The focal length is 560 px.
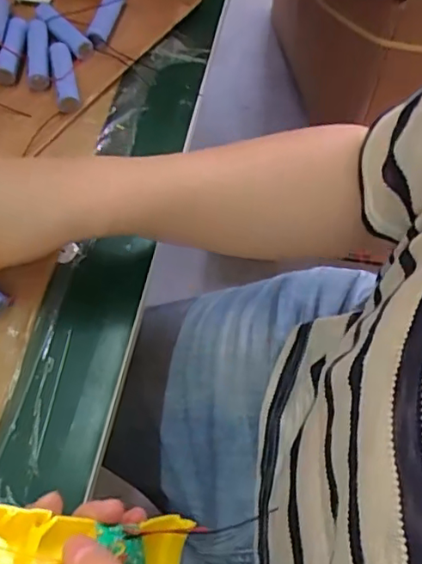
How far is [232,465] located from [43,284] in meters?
0.207

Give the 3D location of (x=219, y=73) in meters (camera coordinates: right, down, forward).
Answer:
(0.023, -0.567, 1.518)

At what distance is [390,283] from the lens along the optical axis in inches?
13.09

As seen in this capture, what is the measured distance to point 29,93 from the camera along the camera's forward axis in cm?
46.0

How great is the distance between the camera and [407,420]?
23.6cm

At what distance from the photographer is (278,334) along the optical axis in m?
0.484

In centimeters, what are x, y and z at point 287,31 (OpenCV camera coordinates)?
(17.1, -56.3, 126.1)

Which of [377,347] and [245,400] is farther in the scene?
[245,400]

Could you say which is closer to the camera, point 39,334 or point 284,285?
point 39,334

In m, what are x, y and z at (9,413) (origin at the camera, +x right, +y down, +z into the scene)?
(-0.135, 0.087, 0.366)

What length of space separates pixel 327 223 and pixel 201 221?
0.095 metres

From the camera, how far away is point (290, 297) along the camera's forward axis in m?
0.516

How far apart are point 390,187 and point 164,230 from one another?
0.141m

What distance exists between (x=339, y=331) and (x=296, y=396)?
0.062m

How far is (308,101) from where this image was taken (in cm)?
141.5

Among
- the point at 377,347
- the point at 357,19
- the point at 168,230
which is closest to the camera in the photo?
the point at 377,347

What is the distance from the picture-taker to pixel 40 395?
377 millimetres

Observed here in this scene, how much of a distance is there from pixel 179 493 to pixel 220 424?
8.2 cm

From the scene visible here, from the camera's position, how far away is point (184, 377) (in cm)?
48.6

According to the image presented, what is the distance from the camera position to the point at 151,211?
0.353 meters

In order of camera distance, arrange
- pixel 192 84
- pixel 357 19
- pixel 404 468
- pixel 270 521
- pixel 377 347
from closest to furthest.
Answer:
pixel 404 468, pixel 377 347, pixel 270 521, pixel 192 84, pixel 357 19

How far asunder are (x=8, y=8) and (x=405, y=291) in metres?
0.428

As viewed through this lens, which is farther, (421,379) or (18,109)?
(18,109)
